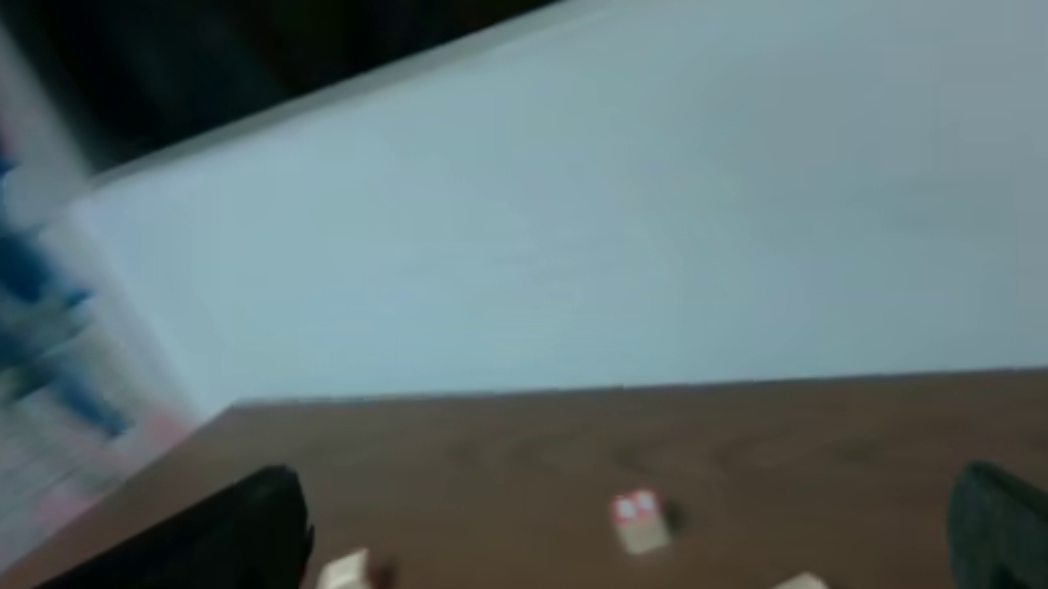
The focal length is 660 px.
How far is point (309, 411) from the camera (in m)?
0.89
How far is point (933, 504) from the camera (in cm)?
43.2
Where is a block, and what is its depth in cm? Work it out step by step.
Position in the image: (634, 508)
Opposite edges: (631, 494), (648, 550)
Apparent span = √((648 − 631)² + (550 − 494)²) = 59 px
Physical span ≈ 4.1 cm
Distance = focal length × physical span / apparent span = 660 × 4.1 / 59 = 45.9 cm
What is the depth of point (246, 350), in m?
1.01
